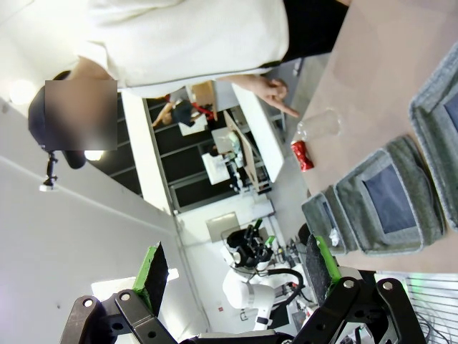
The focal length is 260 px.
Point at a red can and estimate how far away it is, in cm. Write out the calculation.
Position in the image: (298, 148)
Edge pixels: (296, 141), (307, 169)
Size in pixels = √((307 − 296)² + (169 − 141)²) = 30 px
Real size ≈ 12.0 cm
Depth = focal length × real size / size in pixels = 260 × 12.0 / 30 = 104.0 cm
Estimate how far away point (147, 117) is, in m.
5.300
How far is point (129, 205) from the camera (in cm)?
363.5
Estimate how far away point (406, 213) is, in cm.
50.1
